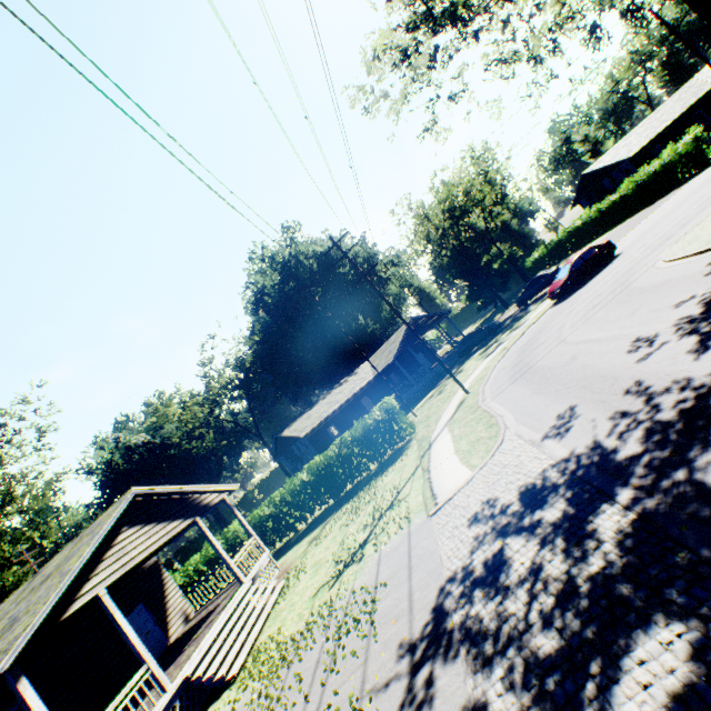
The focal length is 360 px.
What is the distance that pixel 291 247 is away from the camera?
55406 millimetres

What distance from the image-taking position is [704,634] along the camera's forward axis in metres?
3.36

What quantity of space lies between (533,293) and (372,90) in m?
23.7

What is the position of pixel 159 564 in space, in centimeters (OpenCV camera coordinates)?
(-1001, 1070, 1816)

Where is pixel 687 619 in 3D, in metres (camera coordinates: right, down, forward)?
(3.33, 2.65, 3.57)

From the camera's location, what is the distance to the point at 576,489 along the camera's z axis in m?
6.49

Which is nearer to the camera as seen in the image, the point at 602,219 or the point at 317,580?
the point at 317,580

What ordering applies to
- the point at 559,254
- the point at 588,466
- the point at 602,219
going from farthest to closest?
the point at 559,254 → the point at 602,219 → the point at 588,466

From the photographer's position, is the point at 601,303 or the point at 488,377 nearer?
the point at 601,303

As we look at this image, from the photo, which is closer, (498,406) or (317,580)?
(317,580)

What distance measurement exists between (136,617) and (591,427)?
63.9ft

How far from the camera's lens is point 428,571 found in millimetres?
7793

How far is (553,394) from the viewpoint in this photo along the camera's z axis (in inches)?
433

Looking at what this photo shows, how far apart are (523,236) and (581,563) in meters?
77.6

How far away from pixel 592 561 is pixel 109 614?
12.6 metres

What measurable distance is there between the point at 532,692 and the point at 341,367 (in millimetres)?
50775

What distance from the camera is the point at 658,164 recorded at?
29.6m

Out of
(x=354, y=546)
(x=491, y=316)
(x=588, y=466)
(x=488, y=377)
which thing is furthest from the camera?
(x=491, y=316)

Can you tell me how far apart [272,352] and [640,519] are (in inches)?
2127

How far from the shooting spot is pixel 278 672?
873 cm

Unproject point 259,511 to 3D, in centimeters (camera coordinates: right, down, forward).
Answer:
(-606, 984, 2241)

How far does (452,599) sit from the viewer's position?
6.44 metres

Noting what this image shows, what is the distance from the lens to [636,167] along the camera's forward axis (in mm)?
36156
